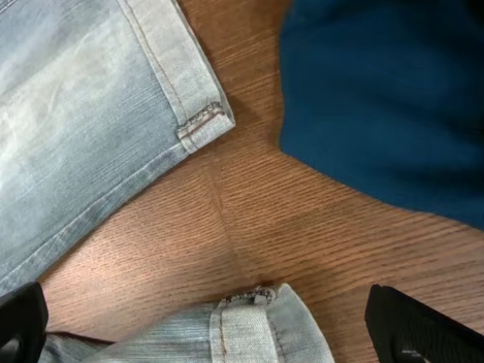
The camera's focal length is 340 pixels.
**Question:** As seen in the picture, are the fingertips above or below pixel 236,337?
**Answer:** The fingertips appear above pixel 236,337 in the picture.

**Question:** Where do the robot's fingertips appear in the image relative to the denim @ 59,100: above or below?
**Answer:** In the image, the robot's fingertips are below the denim @ 59,100.

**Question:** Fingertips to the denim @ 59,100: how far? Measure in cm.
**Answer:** It's 22.3 cm.

